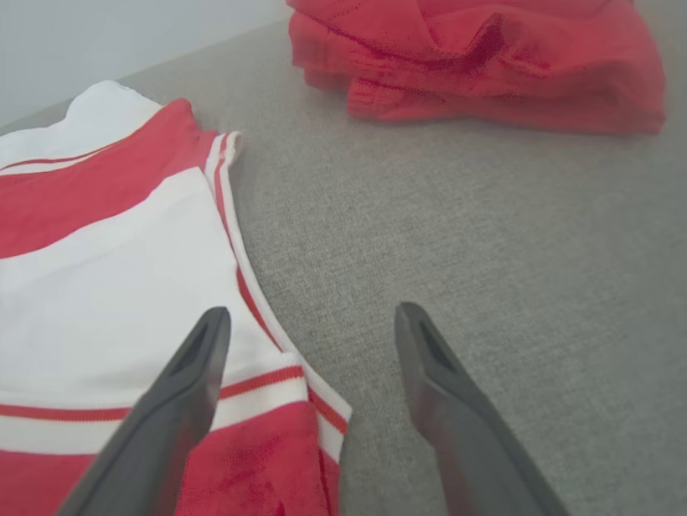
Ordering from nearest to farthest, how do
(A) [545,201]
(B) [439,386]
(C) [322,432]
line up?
(B) [439,386] < (C) [322,432] < (A) [545,201]

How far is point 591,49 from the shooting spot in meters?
0.170

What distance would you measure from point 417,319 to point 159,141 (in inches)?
7.25

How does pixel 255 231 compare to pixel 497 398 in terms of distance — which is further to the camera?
pixel 255 231

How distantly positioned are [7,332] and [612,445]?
0.667 feet

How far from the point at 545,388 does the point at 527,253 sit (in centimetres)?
4.9

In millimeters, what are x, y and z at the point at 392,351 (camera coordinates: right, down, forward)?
(15, 29, 128)

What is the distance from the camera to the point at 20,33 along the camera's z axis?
1.604 ft

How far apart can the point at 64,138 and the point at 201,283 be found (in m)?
0.196

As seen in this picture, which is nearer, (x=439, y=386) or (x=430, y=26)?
(x=439, y=386)

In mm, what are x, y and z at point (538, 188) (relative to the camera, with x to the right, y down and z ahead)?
(75, -27, 168)

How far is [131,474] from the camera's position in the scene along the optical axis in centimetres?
5.9

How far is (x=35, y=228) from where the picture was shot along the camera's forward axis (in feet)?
0.634

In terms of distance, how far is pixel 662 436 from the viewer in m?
0.106

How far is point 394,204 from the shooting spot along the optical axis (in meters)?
0.171

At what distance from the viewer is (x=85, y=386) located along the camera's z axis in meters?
0.128

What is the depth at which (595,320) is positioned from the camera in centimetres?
12.8

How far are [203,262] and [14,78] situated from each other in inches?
22.76

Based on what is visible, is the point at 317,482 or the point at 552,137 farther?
the point at 552,137

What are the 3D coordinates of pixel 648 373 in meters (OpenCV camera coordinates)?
(0.082, 0.031, 0.116)

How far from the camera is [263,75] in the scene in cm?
27.8

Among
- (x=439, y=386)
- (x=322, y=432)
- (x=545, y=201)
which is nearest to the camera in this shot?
(x=439, y=386)

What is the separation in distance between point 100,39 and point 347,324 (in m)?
0.583
